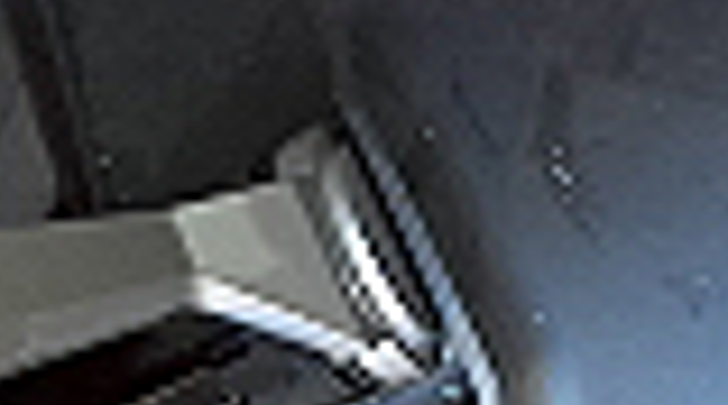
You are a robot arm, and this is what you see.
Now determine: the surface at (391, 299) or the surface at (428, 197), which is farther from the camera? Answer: the surface at (428, 197)
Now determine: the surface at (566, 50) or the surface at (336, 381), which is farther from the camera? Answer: the surface at (566, 50)
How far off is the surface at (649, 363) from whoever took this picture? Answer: approx. 14.8 inches
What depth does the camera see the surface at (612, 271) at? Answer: approx. 15.1 inches
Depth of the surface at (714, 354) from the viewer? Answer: approx. 14.5 inches
